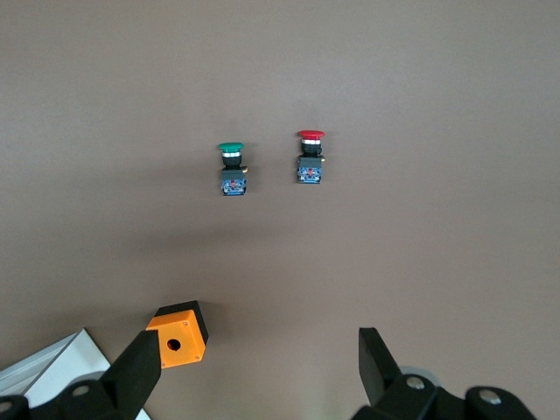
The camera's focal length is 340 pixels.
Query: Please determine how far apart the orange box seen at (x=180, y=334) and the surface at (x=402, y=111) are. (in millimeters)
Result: 495
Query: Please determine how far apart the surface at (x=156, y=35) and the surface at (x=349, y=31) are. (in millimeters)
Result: 280
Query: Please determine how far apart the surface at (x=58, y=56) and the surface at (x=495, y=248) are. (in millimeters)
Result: 758
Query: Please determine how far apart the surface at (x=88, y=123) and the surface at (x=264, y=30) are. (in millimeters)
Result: 301
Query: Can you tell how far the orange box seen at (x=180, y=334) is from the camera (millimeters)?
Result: 540
